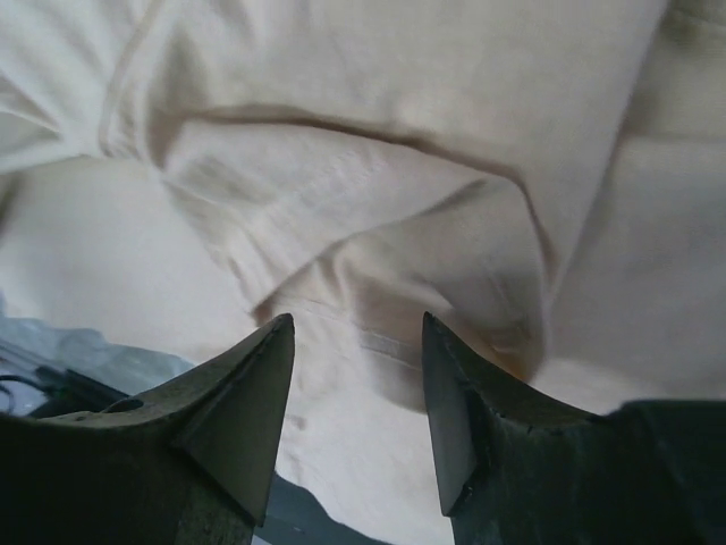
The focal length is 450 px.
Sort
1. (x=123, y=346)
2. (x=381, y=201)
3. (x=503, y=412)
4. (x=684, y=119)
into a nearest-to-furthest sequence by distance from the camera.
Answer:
1. (x=503, y=412)
2. (x=684, y=119)
3. (x=381, y=201)
4. (x=123, y=346)

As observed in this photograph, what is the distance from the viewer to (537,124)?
4.48 inches

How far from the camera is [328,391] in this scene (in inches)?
8.85

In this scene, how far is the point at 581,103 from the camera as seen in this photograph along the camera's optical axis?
106 mm

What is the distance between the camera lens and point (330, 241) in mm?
165

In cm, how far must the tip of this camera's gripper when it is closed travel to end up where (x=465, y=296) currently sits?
3.8

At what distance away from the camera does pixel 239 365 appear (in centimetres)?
9.9

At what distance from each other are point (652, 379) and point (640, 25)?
0.095 meters

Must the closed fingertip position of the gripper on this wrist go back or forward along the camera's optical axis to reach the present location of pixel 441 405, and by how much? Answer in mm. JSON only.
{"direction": "back", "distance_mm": 46}

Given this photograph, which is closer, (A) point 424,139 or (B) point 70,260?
(A) point 424,139

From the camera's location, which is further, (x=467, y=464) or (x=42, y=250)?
(x=42, y=250)

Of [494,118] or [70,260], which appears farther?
[70,260]

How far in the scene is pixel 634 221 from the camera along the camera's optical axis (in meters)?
0.113

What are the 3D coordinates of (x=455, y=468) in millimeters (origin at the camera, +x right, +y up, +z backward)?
(16, -39, -87)

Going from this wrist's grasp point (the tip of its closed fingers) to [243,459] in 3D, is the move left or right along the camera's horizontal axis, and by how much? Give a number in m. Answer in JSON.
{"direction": "left", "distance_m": 0.021}

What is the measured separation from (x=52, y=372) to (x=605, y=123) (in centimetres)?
60.6

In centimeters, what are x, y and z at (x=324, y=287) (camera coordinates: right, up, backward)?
(-2.0, -0.7, -18.8)

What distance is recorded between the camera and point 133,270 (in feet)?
0.913

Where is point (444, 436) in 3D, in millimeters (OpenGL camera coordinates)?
(16, -38, -102)

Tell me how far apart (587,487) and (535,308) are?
4.00 inches

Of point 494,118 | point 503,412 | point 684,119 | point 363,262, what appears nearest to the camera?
point 503,412

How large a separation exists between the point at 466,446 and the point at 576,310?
0.074m

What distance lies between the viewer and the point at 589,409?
146mm

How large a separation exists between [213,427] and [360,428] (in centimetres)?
15.8

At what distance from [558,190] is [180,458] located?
0.106 m

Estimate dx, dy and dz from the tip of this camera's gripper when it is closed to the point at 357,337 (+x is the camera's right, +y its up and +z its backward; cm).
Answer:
(0.0, -0.7, -1.9)

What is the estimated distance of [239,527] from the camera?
9.1cm
